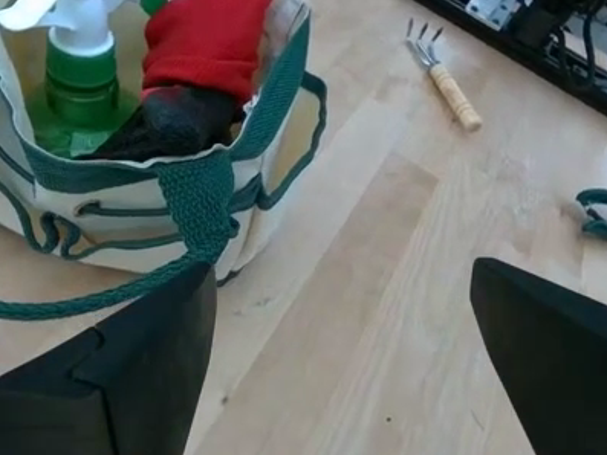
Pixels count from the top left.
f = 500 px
Work out where to send the fingers, relative to themselves, to reach the green spray bottle at (94, 57).
Answer: Left 9.8 cm, up 3.7 cm and forward 12.6 cm
